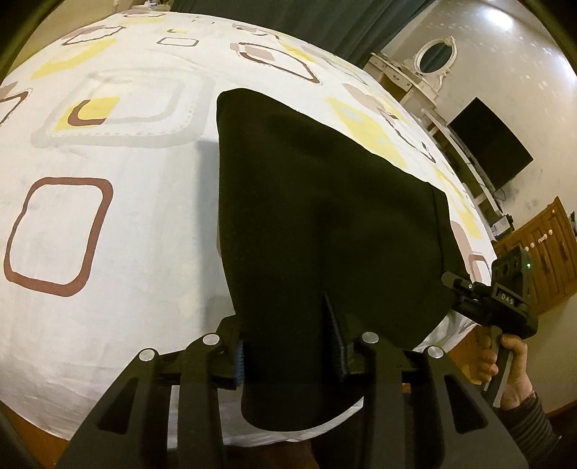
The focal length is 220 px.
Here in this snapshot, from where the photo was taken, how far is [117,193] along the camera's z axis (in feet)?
0.425

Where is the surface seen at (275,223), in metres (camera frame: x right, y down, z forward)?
(-0.008, -0.009, 0.115)

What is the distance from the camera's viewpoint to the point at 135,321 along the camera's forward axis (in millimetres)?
101

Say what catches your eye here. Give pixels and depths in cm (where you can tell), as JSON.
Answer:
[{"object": "grey ribbed sleeve", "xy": [534, 422]}, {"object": "bedsheet", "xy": [126, 224], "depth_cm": 12.4}]

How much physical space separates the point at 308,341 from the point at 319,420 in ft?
0.153

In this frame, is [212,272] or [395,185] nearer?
[212,272]

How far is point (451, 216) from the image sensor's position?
44.2 cm

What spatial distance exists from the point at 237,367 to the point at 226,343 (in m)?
0.011

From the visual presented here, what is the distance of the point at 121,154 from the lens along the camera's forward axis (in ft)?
0.475

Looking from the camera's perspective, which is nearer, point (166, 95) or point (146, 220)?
point (146, 220)

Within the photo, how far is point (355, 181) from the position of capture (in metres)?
0.180

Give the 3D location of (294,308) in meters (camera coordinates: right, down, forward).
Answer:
(0.002, 0.031, 0.099)

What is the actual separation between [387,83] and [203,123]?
2.806m

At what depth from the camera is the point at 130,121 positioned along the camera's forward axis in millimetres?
165

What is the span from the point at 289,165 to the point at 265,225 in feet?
0.171

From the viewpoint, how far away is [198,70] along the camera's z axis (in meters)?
0.272

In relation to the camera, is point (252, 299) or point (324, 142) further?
point (324, 142)

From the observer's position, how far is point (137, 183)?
0.141 metres
